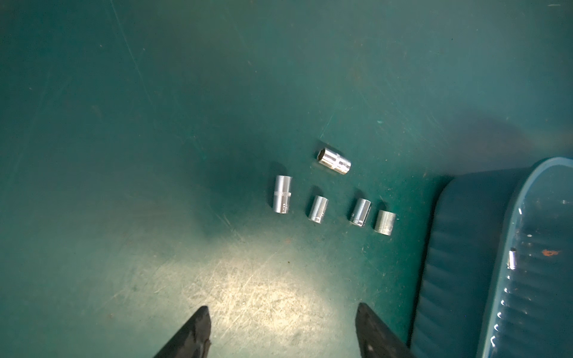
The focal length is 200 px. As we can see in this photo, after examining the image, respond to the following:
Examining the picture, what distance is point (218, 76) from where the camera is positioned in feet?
0.43

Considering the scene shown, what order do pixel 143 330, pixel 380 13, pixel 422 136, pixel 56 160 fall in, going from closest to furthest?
1. pixel 56 160
2. pixel 143 330
3. pixel 380 13
4. pixel 422 136

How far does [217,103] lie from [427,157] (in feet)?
0.63

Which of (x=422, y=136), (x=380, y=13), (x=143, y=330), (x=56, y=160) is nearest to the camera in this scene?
(x=56, y=160)

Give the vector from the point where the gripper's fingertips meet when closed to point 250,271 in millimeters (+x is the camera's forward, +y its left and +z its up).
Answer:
(55, 25, -10)

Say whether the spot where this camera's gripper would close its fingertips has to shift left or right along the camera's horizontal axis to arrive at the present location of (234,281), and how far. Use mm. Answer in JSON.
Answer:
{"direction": "left", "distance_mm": 37}

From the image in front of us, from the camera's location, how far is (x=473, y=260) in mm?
156

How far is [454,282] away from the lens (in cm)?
16.7

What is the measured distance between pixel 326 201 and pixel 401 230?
0.296 feet

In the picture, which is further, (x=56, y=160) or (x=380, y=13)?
(x=380, y=13)

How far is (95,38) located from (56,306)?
14.8 cm

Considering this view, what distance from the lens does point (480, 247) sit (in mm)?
153

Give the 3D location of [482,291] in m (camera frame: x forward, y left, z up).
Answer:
(0.147, -0.146, -0.073)

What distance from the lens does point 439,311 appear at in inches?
6.93

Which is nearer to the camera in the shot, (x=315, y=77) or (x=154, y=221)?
(x=154, y=221)

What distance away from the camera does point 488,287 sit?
0.472ft

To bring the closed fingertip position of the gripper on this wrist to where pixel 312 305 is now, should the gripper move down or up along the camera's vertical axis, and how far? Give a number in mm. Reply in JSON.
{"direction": "down", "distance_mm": 45}

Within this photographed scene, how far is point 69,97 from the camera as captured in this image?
0.365ft

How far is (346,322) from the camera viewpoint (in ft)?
0.59

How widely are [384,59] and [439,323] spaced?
0.22 meters

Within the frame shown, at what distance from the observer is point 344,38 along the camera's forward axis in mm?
156

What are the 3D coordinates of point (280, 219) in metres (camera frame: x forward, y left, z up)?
(0.154, 0.003, -0.025)

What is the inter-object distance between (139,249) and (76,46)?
0.374 feet

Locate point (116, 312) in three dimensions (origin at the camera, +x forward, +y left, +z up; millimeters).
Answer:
(128, 107, -76)

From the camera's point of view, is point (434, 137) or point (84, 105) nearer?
point (84, 105)

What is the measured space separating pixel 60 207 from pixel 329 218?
17.4cm

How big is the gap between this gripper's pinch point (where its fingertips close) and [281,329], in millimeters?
90
